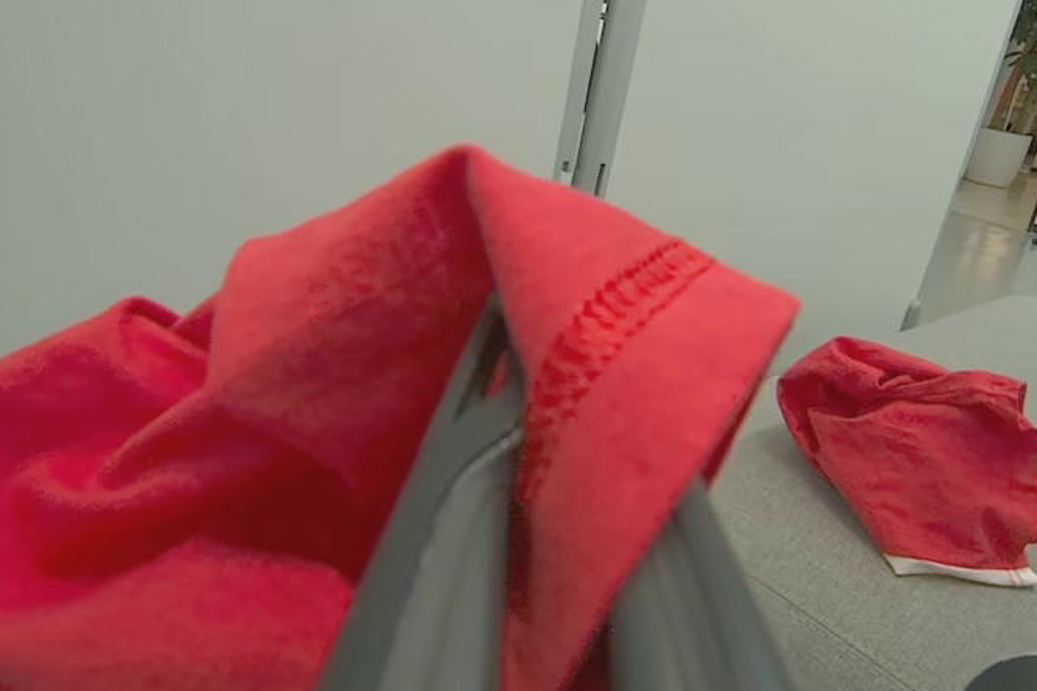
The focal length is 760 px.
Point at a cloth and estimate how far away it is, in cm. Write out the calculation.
Pixel: (913, 431)
Opposite edges: (898, 573), (920, 358)
Size in the image = √((920 − 898)² + (573 − 358)²) = 216 px
Actual size ≈ 13.8 cm
Distance from the camera = focal length × actual size / size in the image = 760 × 13.8 / 216 = 48.6 cm
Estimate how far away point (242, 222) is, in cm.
57.9
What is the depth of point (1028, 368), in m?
0.796
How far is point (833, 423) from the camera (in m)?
0.516
